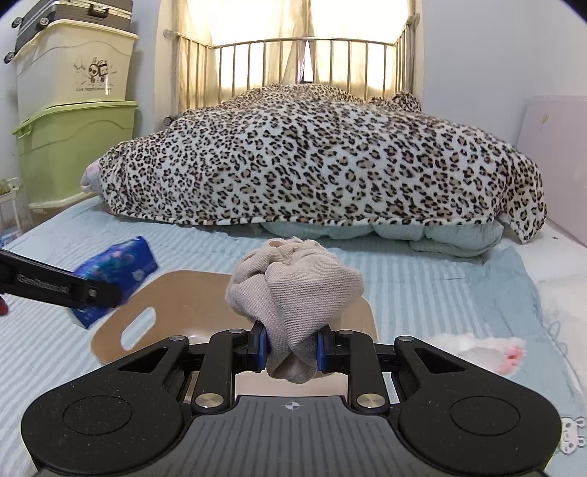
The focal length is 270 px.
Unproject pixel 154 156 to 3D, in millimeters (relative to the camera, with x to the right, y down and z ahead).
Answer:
(-437, -322, 753)

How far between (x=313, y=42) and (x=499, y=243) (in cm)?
173.6

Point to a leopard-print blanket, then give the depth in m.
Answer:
[312, 158], 0.608 m

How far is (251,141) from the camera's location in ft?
2.11

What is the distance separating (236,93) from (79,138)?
4.010 ft

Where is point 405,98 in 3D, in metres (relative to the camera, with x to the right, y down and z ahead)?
(0.542, -0.761, 1.065)

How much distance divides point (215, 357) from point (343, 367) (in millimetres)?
44

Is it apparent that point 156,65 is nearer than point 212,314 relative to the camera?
No

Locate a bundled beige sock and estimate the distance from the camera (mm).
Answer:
(294, 290), 106 mm

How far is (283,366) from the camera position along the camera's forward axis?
0.375 ft

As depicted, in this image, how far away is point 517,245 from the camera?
56.0 cm

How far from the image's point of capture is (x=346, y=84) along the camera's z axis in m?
1.57

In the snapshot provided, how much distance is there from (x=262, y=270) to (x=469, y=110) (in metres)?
1.37

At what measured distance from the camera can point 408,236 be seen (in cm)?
68.1

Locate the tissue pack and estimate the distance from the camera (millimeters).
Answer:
[117,268], 185 millimeters

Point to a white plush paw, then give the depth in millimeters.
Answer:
(488, 352), 206 millimeters

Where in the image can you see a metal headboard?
(312,59)

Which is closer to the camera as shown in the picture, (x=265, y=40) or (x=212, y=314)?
(x=212, y=314)

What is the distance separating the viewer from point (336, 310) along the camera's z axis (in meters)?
0.11

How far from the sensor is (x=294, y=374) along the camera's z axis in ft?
0.37

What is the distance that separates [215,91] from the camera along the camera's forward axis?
1.74 metres
